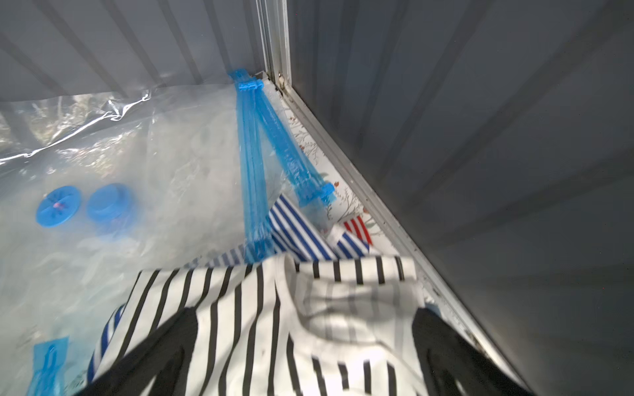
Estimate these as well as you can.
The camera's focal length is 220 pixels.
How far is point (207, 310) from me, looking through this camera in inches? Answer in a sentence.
Point (207, 310) sits about 7.1 inches away.
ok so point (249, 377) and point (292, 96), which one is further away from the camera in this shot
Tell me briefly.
Probably point (292, 96).
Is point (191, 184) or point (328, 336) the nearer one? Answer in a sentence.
Pretty sure it's point (328, 336).
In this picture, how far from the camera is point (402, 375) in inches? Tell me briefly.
Maybe 6.2 inches.
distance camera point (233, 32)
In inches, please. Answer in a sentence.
That's 14.5 inches.
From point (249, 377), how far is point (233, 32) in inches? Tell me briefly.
Around 17.2 inches, point to point.
